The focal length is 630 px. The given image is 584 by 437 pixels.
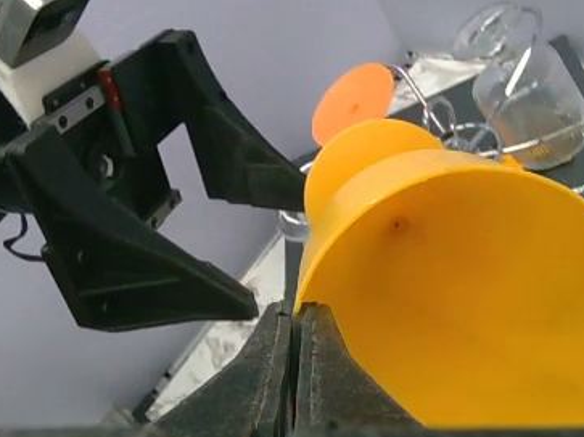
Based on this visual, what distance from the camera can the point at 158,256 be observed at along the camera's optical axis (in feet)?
0.92

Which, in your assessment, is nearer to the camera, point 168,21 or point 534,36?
point 534,36

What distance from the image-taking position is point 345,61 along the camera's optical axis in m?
1.02

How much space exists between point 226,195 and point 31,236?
0.50 m

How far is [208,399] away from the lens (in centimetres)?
9.0

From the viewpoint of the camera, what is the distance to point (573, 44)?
32.40 inches

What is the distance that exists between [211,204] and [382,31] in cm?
41.5

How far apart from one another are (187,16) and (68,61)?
575mm

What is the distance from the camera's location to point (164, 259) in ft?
0.92

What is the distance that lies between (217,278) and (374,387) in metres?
0.20

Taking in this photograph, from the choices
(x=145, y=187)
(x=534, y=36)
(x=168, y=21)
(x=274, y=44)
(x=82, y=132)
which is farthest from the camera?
(x=274, y=44)

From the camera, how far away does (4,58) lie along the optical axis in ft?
0.90

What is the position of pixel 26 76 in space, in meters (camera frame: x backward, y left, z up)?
(-0.284, 0.116, 0.062)

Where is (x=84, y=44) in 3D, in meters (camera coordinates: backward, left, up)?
(-0.311, 0.100, 0.084)

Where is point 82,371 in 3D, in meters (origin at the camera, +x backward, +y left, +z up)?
(-0.885, 0.289, -0.213)

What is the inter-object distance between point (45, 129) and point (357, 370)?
0.686ft

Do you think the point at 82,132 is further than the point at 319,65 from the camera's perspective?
No

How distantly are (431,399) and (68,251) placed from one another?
0.588ft

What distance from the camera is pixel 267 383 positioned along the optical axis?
9.5 centimetres

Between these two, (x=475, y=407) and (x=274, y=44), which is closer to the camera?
(x=475, y=407)

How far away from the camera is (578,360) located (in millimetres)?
162

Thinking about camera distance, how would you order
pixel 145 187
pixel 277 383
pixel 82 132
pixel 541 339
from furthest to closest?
pixel 145 187, pixel 82 132, pixel 541 339, pixel 277 383

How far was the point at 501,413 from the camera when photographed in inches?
6.60
